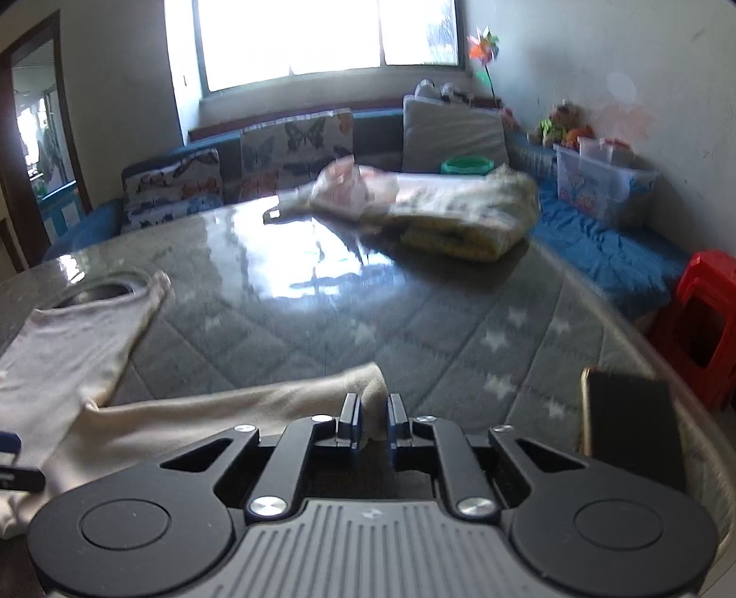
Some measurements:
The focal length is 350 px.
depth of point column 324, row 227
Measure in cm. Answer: About 46.9 cm
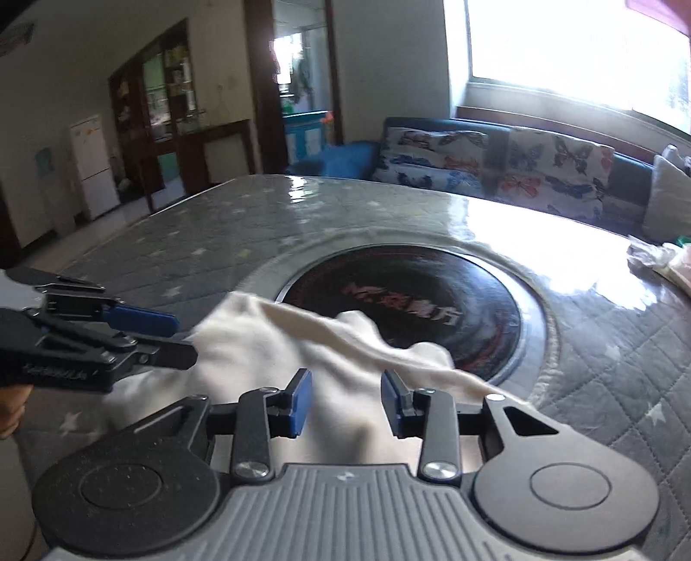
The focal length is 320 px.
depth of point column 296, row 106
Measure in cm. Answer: About 349.1 cm
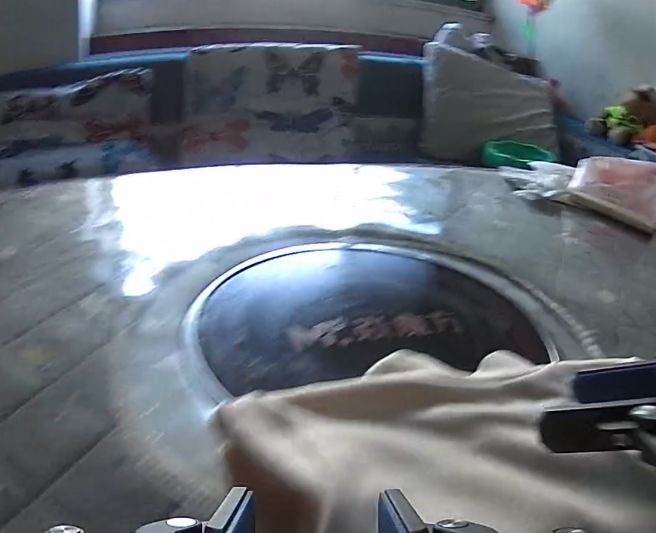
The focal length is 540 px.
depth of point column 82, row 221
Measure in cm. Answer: About 45.6 cm
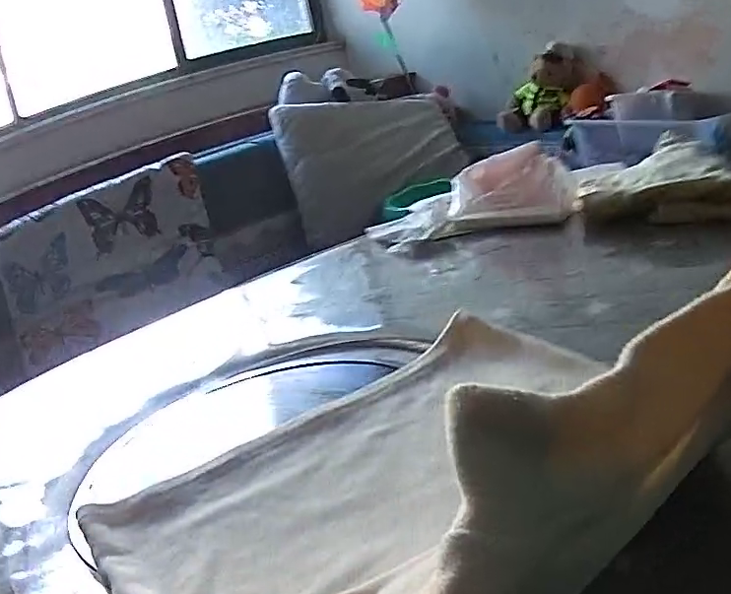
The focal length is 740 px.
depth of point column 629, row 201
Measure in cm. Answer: About 68.4 cm
